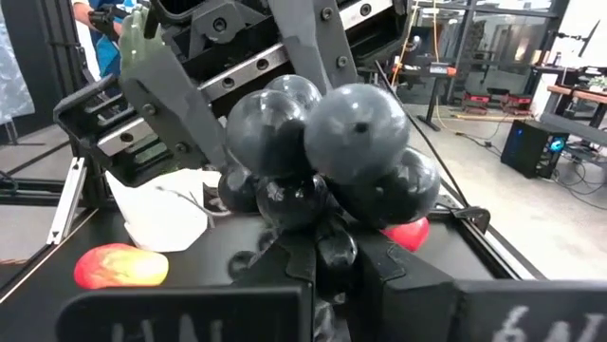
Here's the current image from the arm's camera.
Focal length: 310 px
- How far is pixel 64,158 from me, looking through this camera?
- The depth is 2501 millimetres.
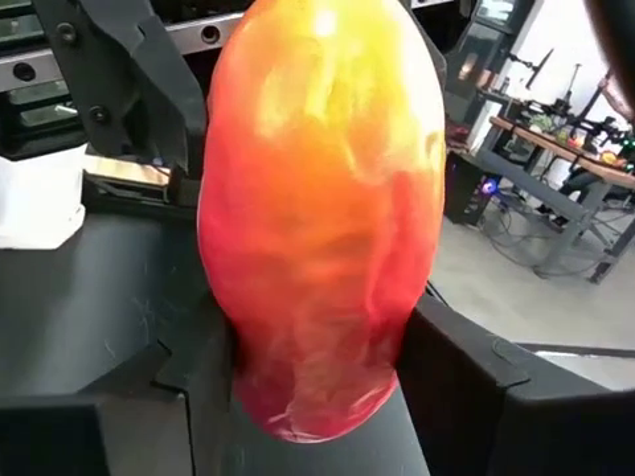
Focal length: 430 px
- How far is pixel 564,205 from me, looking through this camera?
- The depth is 3028 millimetres.
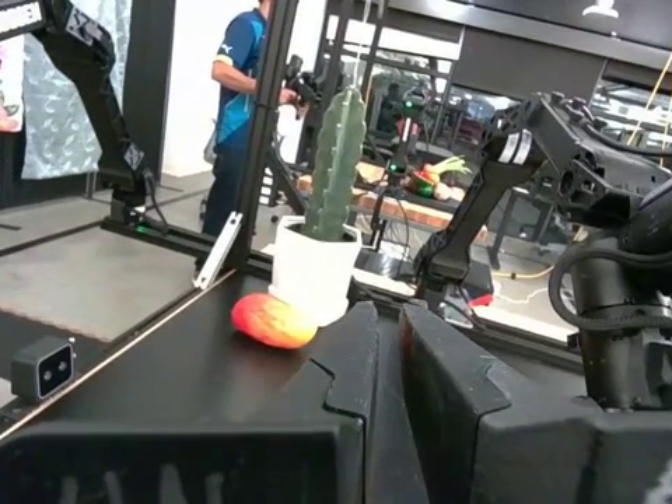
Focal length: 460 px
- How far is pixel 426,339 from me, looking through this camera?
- The depth is 83 millimetres.
